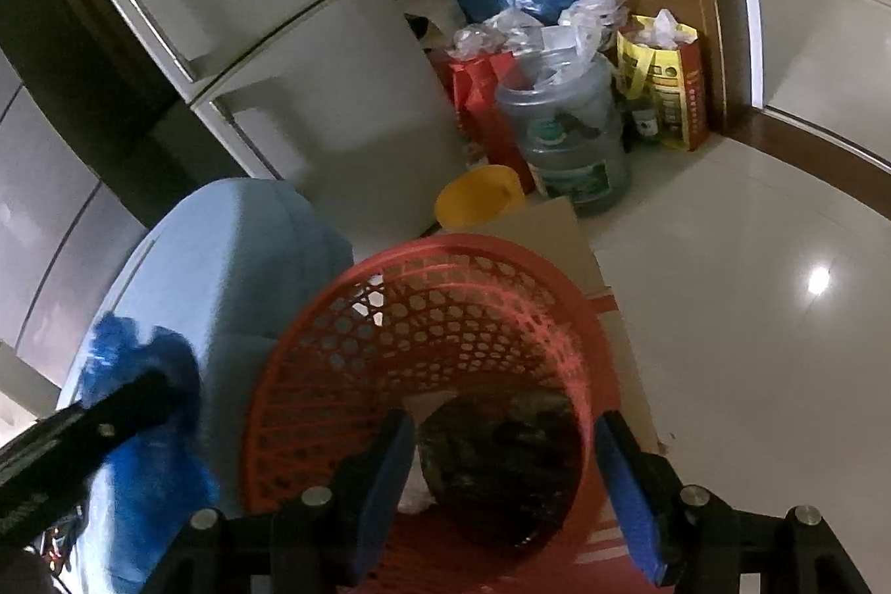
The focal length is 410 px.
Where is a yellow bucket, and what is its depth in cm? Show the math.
Pixel: (481, 195)
Endpoints: (435, 216), (518, 178)
Apparent span = √((518 − 435)² + (216 − 178)²) = 91 px
Actual span ≈ 19.8 cm
Distance = focal length × actual span / apparent span = 410 × 19.8 / 91 = 89.2 cm
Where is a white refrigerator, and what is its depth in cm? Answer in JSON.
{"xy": [310, 65], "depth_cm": 69.5}
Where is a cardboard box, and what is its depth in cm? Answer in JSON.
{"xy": [559, 236], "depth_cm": 40.5}
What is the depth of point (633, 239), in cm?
91.3
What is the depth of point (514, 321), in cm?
28.2
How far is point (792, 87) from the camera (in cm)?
101.4
